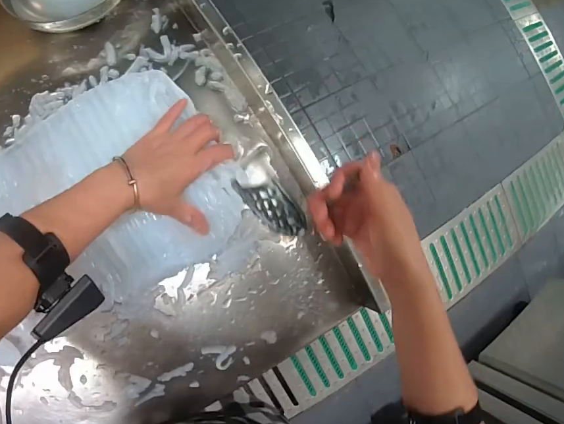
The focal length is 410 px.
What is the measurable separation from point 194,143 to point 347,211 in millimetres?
173

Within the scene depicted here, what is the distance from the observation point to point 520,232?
4.996 feet

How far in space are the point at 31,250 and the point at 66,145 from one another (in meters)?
0.197

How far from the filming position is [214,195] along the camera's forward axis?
1.424 ft

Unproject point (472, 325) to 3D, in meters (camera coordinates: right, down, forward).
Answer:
(0.704, 0.381, 1.315)

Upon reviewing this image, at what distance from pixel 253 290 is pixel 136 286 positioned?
0.453 feet

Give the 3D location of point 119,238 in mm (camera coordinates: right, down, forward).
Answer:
(-180, 27, 426)

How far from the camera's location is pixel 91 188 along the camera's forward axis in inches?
13.10

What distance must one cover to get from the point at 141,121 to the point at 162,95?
4.0 centimetres

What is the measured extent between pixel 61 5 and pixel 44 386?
0.476 metres

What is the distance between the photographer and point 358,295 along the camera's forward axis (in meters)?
0.507

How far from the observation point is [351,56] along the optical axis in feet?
4.416

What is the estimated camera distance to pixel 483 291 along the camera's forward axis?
56.79 inches

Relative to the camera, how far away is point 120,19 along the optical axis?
17.98 inches

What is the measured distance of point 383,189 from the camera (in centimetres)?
32.2

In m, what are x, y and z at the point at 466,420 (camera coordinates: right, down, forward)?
(0.175, 0.177, 0.305)

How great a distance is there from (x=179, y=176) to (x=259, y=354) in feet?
0.769

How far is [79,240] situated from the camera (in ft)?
0.984
